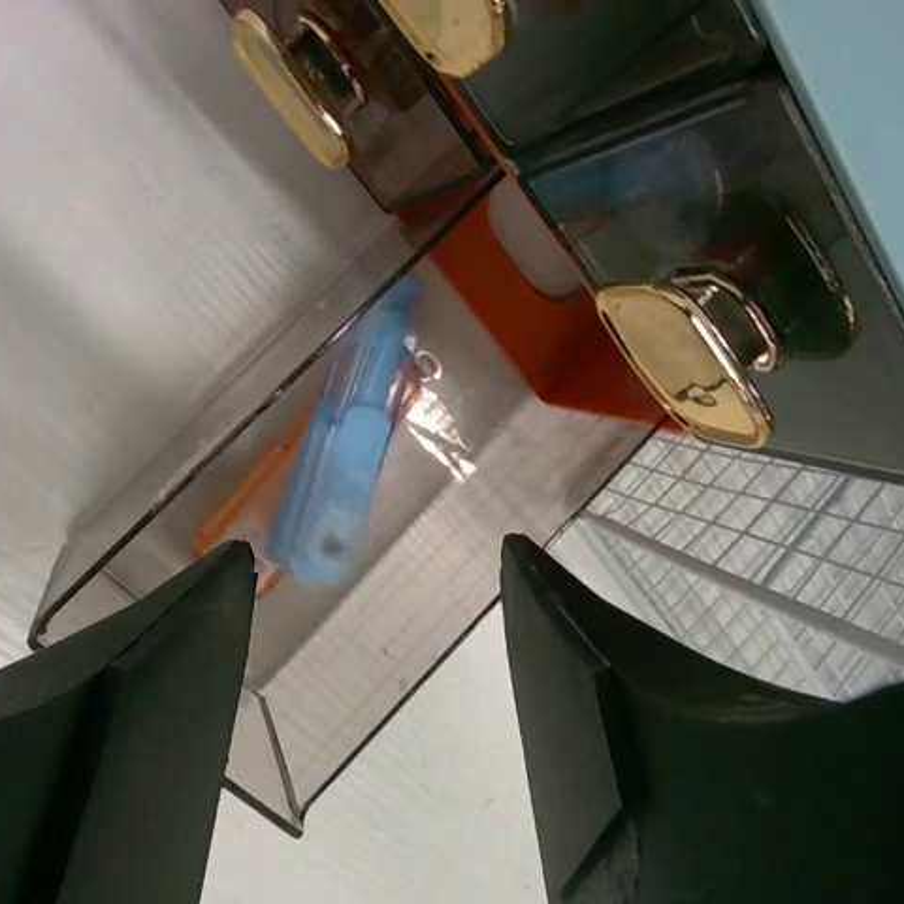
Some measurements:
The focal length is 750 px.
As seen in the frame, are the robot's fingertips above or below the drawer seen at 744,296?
below
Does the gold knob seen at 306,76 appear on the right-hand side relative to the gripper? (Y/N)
N
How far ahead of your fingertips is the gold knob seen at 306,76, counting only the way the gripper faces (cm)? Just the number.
8.8
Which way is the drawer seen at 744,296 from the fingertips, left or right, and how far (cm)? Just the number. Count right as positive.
+6.3
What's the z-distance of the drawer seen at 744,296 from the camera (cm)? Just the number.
12.5
